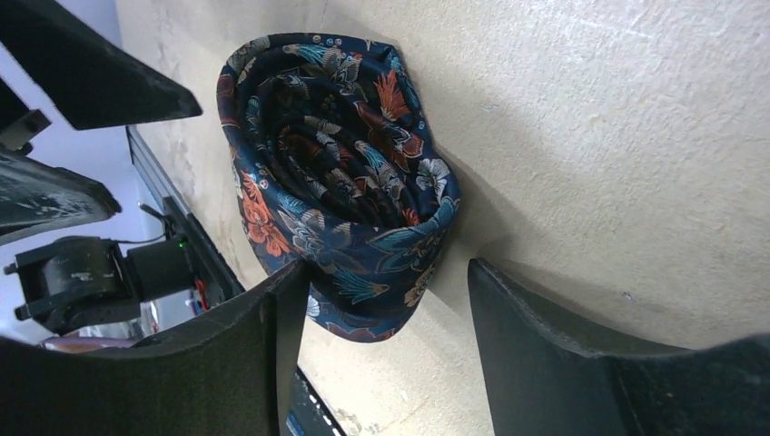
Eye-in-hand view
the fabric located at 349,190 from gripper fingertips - 3.5 centimetres
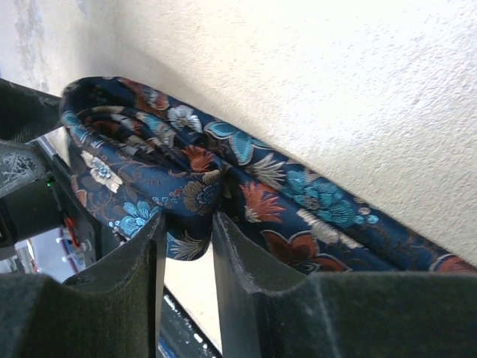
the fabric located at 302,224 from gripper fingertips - 5.2 centimetres
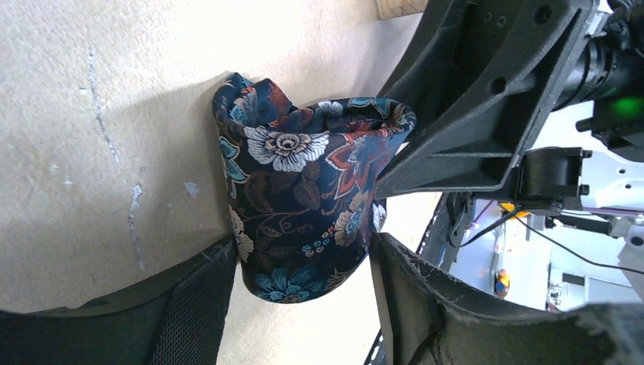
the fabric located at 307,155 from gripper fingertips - 5.0 centimetres
